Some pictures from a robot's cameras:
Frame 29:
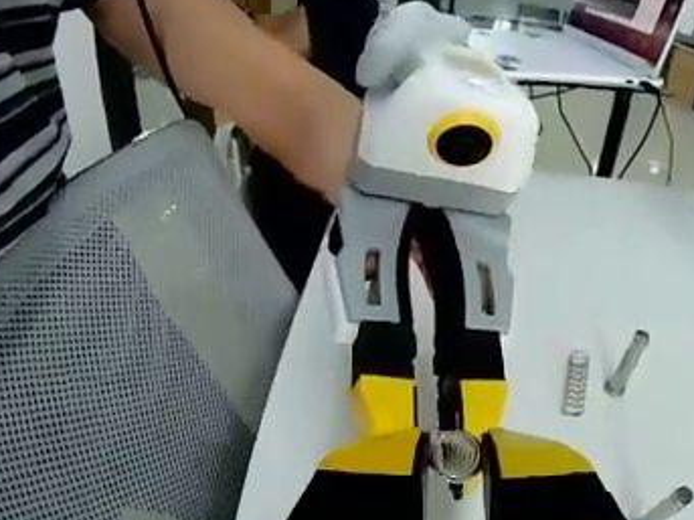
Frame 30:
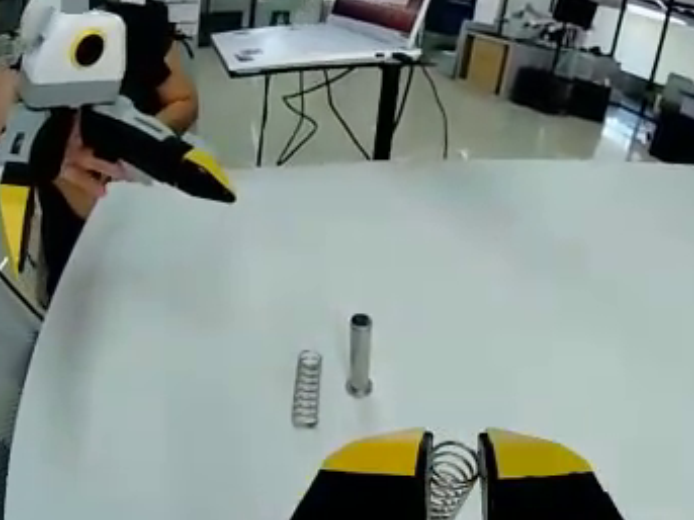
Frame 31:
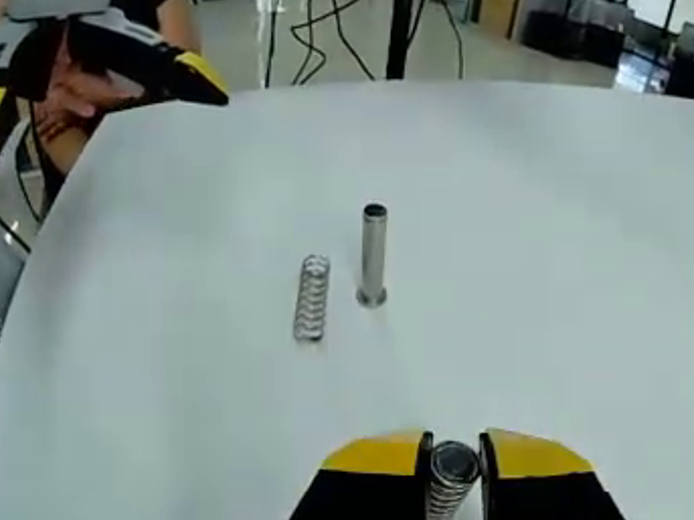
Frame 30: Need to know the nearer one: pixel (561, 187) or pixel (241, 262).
pixel (241, 262)
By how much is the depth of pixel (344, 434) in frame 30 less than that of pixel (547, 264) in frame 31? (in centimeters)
4.0
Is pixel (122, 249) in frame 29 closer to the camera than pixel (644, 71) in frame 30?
yep
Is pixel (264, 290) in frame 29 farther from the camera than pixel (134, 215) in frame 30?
nope
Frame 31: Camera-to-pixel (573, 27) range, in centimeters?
370.3
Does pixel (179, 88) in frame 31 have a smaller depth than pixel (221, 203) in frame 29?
yep
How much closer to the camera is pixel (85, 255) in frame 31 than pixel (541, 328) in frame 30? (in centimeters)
6.0
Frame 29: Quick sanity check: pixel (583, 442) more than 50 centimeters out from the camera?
nope
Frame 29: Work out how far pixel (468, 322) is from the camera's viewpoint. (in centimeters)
17.2
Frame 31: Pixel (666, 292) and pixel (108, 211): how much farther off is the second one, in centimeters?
6.4
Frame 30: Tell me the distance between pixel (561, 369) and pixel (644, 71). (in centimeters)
572.5
